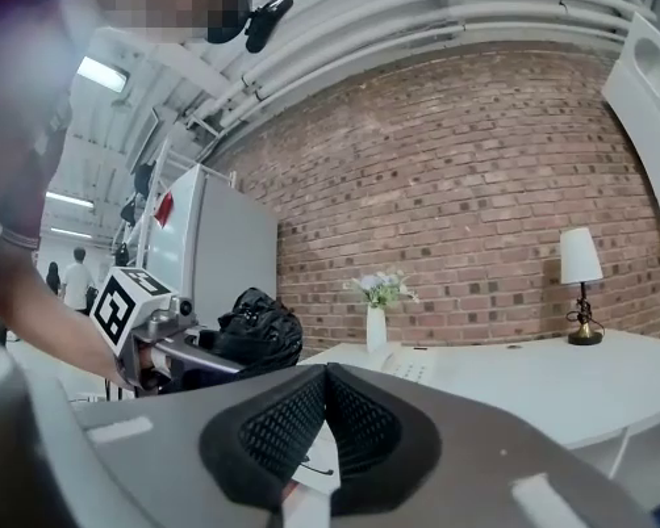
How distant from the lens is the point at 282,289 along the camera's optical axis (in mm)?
1182

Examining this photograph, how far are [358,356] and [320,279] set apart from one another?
0.467 metres

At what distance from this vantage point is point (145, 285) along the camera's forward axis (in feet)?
0.543

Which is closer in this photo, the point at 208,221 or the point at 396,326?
the point at 208,221

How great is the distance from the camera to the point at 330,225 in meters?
1.074

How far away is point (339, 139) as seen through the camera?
44.28 inches

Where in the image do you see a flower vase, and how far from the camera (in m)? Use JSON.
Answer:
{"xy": [375, 323], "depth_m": 0.707}

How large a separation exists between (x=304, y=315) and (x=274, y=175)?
3.340 feet

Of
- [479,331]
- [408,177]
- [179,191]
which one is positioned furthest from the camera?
[408,177]

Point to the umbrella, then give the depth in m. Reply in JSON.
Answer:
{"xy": [254, 329], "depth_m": 0.159}

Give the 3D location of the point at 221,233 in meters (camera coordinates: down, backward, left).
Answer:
(-0.138, -0.809, 0.476)

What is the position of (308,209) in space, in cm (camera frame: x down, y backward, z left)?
(-32.6, -116.4, 12.9)

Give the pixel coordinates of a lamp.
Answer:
(580, 281)

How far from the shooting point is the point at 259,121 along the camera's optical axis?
161.8 cm

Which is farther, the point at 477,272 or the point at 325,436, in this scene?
the point at 477,272

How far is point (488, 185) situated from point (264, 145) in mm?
1600

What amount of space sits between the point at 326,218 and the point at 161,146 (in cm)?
225.3

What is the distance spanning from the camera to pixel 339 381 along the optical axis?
0.090m

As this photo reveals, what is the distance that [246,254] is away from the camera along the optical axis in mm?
935

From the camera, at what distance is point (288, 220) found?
1.230 meters
